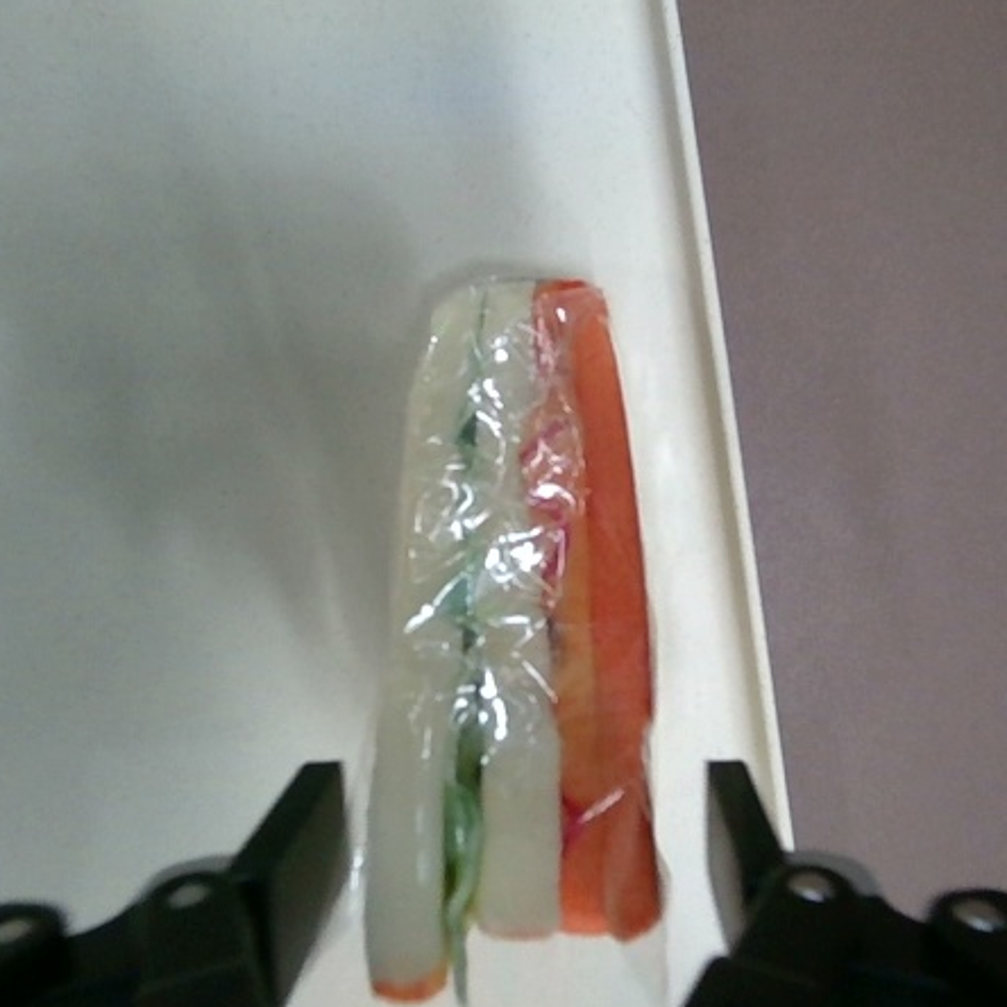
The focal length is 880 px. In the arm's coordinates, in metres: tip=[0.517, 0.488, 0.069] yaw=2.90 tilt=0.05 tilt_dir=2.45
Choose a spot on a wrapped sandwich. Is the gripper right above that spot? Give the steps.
Wrapped sandwich: at (520, 645)
Going straight down, the gripper lands at: (530, 788)
Offset right in the image ~ -0.001 m
Offset up in the image ~ 0.025 m
Image right, in the arm's axes = (cos(yaw), sin(yaw)) = (cos(2.90), sin(2.90)) = (-0.971, 0.239)
Image up, in the arm's axes = (-sin(yaw), cos(yaw)) = (-0.239, -0.971)
Move = offset right * image right + offset up * image up = -0.001 * (-0.971, 0.239) + 0.025 * (-0.239, -0.971) = (-0.005, -0.025) m
New position = tip + move = (0.517, 0.488) + (-0.005, -0.025) = (0.512, 0.463) m
Length of the move = sqrt((-0.005)**2 + (-0.025)**2) = 0.025 m
Lined up (within 0.02 m)? 0.025 >= 0.02, so no
